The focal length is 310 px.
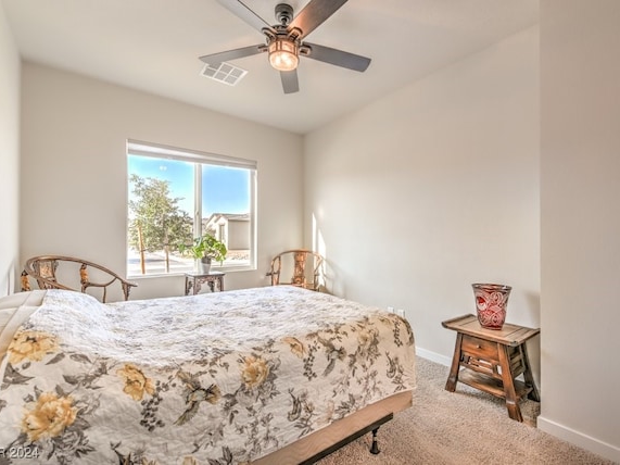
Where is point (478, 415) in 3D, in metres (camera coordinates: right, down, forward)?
(1.10, 1.19, 1.96)

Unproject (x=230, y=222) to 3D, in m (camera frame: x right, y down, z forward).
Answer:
(-1.04, -0.14, 4.16)

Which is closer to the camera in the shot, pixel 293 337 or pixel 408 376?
pixel 293 337

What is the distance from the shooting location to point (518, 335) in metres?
1.99

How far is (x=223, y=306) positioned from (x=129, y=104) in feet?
8.54

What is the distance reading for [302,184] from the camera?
464cm

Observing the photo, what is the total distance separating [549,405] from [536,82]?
2.15 metres

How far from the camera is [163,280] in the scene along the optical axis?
3.57m

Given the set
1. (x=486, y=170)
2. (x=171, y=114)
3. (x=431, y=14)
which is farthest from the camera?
(x=171, y=114)

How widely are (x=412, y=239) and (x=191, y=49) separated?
2.55 m

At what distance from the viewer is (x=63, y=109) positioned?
302 cm

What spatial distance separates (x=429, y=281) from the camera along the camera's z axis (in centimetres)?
288

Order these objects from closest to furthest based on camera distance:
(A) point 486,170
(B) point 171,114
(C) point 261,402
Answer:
(C) point 261,402 → (A) point 486,170 → (B) point 171,114

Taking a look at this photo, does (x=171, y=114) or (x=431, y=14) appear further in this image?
(x=171, y=114)

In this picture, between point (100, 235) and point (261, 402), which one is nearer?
point (261, 402)

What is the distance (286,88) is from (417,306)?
2.30m

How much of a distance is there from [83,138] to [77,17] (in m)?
1.21

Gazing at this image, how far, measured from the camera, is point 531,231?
220cm

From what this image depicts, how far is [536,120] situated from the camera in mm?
2159

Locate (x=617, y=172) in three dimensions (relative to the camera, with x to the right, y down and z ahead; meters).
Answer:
(1.56, -0.31, 1.50)

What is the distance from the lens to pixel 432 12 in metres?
2.05

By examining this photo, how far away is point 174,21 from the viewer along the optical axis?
221cm

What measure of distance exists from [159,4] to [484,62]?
8.01 ft
